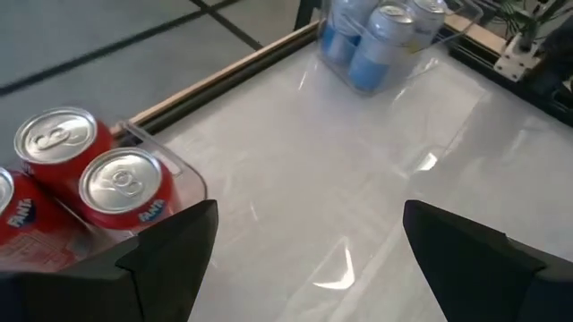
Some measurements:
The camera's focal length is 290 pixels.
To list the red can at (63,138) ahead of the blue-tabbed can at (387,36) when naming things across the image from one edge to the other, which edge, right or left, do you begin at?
Left.
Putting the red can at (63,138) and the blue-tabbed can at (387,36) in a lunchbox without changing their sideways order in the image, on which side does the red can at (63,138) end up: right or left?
Left.
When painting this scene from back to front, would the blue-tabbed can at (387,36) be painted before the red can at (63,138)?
Yes.
